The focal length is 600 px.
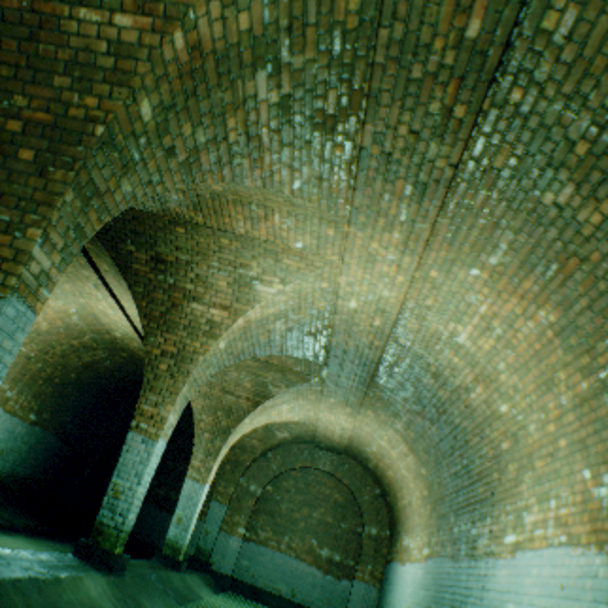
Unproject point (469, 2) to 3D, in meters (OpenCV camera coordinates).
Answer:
(0.96, -1.83, 3.93)

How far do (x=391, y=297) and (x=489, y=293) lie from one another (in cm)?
138

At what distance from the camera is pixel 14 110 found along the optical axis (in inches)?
164

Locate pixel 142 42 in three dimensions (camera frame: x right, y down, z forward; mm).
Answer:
(-1106, -1765, 3967)

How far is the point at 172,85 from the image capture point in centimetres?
428

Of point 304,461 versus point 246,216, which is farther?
point 304,461

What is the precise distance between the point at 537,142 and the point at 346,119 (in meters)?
1.45

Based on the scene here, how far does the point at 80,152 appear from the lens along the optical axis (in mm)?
4100

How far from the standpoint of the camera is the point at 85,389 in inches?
646

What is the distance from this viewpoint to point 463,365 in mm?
8320

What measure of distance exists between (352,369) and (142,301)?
3.95m

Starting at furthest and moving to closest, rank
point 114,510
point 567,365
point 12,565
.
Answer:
1. point 114,510
2. point 567,365
3. point 12,565

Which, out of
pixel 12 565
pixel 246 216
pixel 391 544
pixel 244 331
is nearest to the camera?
pixel 12 565

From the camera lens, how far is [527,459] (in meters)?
7.31

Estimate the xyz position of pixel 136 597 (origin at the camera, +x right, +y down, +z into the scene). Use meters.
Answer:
(-2.22, 3.86, 7.62)

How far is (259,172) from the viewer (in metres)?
5.70

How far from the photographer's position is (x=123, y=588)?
7.38 meters

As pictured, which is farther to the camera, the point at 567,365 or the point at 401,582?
the point at 401,582

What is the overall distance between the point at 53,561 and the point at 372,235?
16.7 feet

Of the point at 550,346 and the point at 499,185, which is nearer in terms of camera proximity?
the point at 499,185

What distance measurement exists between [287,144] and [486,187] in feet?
5.70

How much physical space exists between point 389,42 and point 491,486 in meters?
6.23

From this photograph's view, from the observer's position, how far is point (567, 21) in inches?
156
